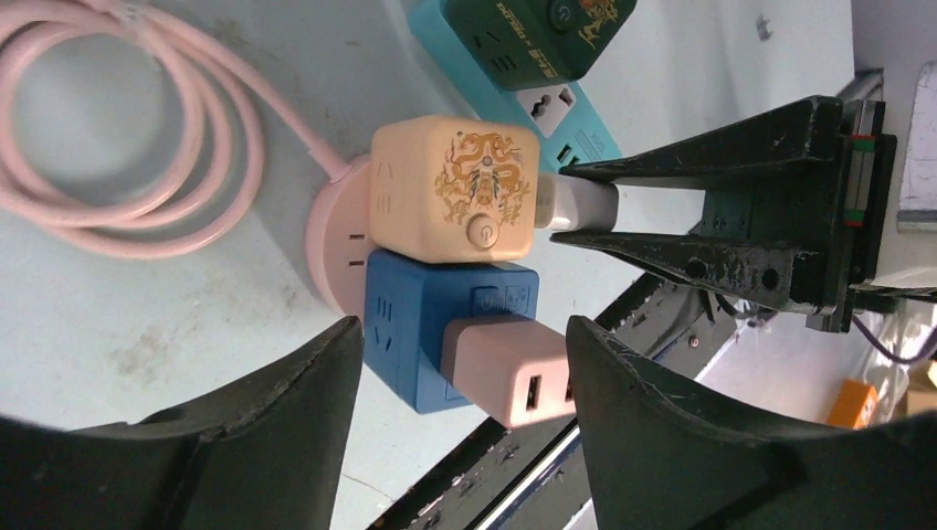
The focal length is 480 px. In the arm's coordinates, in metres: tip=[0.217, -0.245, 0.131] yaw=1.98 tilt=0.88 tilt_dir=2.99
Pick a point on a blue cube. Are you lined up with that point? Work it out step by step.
Blue cube: at (421, 295)
Going straight down, the gripper lands at: (398, 291)
Gap right in the image: about 0.004 m
Gap up in the image: about 0.000 m
Image right, in the arm's axes = (cos(yaw), sin(yaw)) = (cos(1.98), sin(1.98)) = (-0.398, 0.917)
Image up, in the arm's axes = (-sin(yaw), cos(yaw)) = (-0.917, -0.398)
Move = gap right * image right + gap up * image up = 0.004 * (-0.398, 0.917) + 0.000 * (-0.917, -0.398) = (-0.002, 0.004) m
Goal = tip + move = (0.217, -0.245) + (-0.002, 0.004) = (0.215, -0.241) m
Length of the move = sqrt((-0.002)^2 + 0.004^2) = 0.004 m
Lined up (within 0.02 m)? 0.004 < 0.02, so yes
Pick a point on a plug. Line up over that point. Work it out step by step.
Plug: at (577, 201)
Going straight down, the gripper lands at: (398, 291)
Gap right in the image: about 0.091 m
Gap up in the image: about 0.034 m
Image right, in the arm's axes = (cos(yaw), sin(yaw)) = (cos(1.98), sin(1.98)) = (-0.398, 0.917)
Image up, in the arm's axes = (-sin(yaw), cos(yaw)) = (-0.917, -0.398)
Move = gap right * image right + gap up * image up = 0.091 * (-0.398, 0.917) + 0.034 * (-0.917, -0.398) = (-0.067, 0.070) m
Goal = tip + move = (0.217, -0.245) + (-0.067, 0.070) = (0.150, -0.175) m
Length of the move = sqrt((-0.067)^2 + 0.070^2) = 0.097 m
Lined up before moving (within 0.02 m)? 0.097 >= 0.02, so no
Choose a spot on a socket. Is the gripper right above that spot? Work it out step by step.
Socket: at (580, 137)
Going straight down, the gripper lands at: (398, 291)
Gap right in the image: about 0.143 m
Gap up in the image: about 0.070 m
Image right, in the arm's axes = (cos(yaw), sin(yaw)) = (cos(1.98), sin(1.98)) = (-0.398, 0.917)
Image up, in the arm's axes = (-sin(yaw), cos(yaw)) = (-0.917, -0.398)
Move = gap right * image right + gap up * image up = 0.143 * (-0.398, 0.917) + 0.070 * (-0.917, -0.398) = (-0.121, 0.103) m
Goal = tip + move = (0.217, -0.245) + (-0.121, 0.103) = (0.096, -0.142) m
Length of the move = sqrt((-0.121)^2 + 0.103^2) = 0.159 m
Lined up (within 0.02 m)? 0.159 >= 0.02, so no
